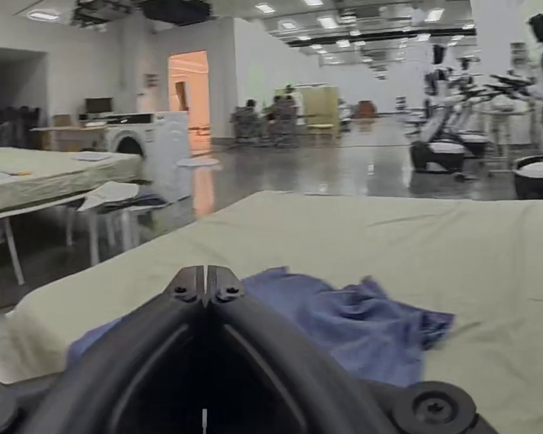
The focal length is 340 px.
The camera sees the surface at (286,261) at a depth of 0.82 meters.
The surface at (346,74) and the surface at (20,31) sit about 7.95 meters from each other.
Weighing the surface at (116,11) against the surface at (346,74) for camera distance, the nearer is the surface at (116,11).
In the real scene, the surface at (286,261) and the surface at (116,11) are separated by 8.40 meters, point to point.
